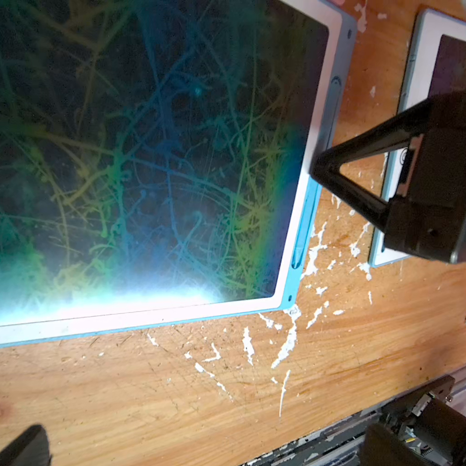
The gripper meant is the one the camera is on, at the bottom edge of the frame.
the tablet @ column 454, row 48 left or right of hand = Right.
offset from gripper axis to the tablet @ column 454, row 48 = Right by 20.9 cm and up by 12.5 cm.
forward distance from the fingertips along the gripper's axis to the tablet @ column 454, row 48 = 24.1 cm.
